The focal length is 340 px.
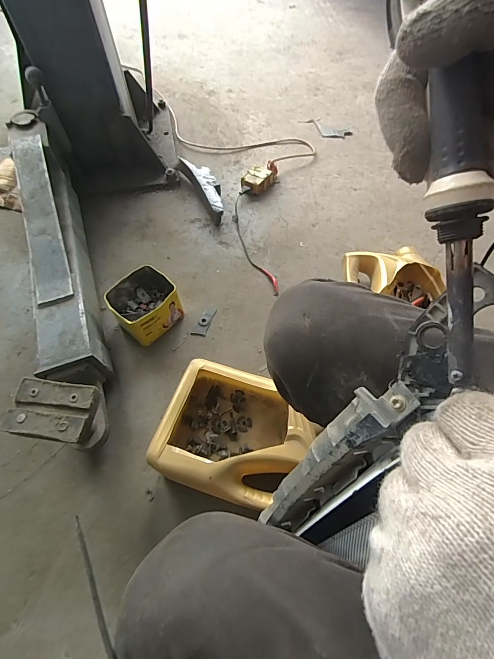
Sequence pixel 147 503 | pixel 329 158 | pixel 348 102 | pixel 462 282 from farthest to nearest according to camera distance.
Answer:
pixel 348 102, pixel 329 158, pixel 147 503, pixel 462 282

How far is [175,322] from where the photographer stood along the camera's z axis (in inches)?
30.81

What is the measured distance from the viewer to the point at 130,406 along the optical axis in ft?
2.261

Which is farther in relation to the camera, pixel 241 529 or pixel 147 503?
pixel 147 503

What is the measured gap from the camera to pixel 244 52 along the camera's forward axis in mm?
1580

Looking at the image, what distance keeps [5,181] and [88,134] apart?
31.7cm

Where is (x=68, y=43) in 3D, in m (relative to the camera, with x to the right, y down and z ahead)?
(-0.429, -0.688, 0.821)

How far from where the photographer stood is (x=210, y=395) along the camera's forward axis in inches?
27.06

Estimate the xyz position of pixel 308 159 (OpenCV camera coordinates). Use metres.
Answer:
(0.200, -0.549, 1.103)

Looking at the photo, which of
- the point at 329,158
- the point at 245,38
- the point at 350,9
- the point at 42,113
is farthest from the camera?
the point at 350,9

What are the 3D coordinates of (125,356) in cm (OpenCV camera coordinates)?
(-26.8, 5.9, 75.2)

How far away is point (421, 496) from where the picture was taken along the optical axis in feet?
0.380

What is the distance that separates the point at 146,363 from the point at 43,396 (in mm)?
242

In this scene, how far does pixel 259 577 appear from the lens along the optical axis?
20.4cm

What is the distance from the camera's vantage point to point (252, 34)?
5.496 feet

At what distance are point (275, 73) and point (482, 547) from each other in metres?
1.761

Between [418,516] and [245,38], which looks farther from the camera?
[245,38]

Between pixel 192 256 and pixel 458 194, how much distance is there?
0.789 meters

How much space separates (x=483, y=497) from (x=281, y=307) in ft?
0.713

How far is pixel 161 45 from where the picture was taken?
5.411 feet

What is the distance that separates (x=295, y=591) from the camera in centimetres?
20.1

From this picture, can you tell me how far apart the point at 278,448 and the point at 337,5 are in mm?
2371
